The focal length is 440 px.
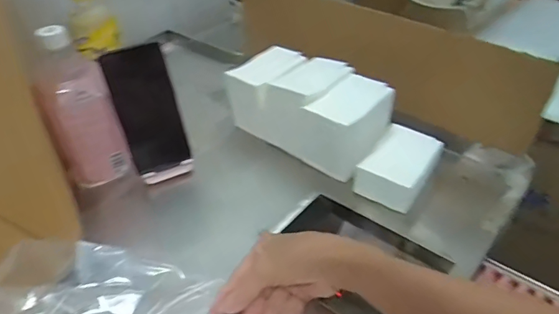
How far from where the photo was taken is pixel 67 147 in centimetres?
53.9

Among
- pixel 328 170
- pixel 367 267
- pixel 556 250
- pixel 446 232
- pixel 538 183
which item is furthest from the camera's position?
pixel 556 250

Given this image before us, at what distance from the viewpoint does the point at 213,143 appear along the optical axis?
647 mm

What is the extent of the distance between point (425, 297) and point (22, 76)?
18.70 inches

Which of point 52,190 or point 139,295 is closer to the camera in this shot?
point 139,295

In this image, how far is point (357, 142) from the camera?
0.504 metres

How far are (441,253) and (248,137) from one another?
11.94 inches

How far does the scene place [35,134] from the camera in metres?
0.519

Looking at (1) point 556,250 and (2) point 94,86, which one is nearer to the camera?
(2) point 94,86

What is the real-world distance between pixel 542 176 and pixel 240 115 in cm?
44.2

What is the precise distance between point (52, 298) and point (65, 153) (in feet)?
0.618

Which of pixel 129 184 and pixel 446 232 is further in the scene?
pixel 129 184

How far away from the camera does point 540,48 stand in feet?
2.818

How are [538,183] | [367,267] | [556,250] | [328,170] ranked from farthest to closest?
[556,250]
[538,183]
[328,170]
[367,267]

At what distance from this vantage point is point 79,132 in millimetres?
538

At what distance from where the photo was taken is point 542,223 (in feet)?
2.330

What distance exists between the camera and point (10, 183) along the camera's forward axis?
0.534 m

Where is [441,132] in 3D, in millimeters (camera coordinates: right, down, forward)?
(219, -34, 603)

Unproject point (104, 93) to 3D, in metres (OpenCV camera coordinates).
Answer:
(-0.209, -0.076, 0.526)

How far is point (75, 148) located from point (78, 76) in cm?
9.1

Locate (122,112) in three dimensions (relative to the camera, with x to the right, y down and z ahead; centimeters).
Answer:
(-26.3, -7.4, 73.8)

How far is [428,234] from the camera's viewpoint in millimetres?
499

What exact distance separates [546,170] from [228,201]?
1.461 feet
